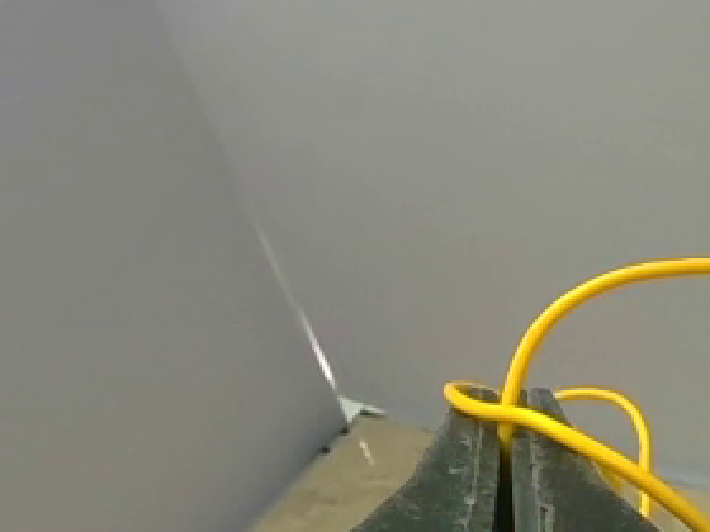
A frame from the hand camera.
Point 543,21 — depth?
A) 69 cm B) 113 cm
A
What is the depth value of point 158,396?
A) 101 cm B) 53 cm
A
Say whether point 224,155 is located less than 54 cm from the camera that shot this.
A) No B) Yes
A
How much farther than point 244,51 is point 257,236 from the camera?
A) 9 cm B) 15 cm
B
